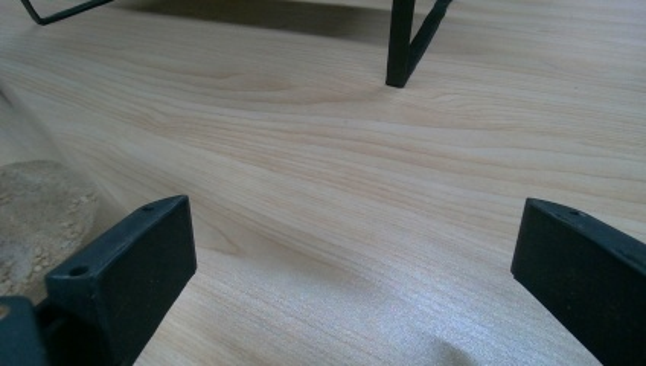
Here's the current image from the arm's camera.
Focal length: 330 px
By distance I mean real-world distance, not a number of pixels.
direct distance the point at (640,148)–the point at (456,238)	11 cm
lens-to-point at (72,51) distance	27 cm
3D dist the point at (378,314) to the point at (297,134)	10 cm
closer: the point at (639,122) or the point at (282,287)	The point at (282,287)
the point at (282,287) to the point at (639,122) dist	20 cm
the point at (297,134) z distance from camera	18 cm
